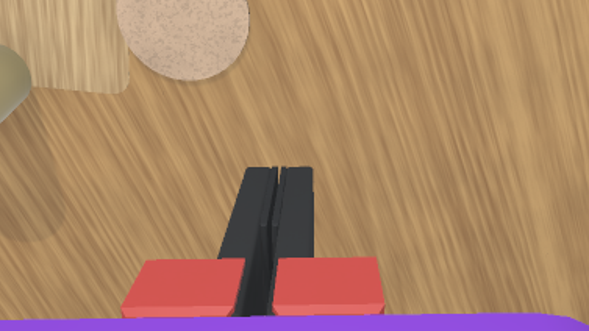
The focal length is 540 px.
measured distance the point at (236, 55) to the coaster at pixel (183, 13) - 4.5 centimeters
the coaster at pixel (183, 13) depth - 36.8 centimeters
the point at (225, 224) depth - 44.5 centimeters
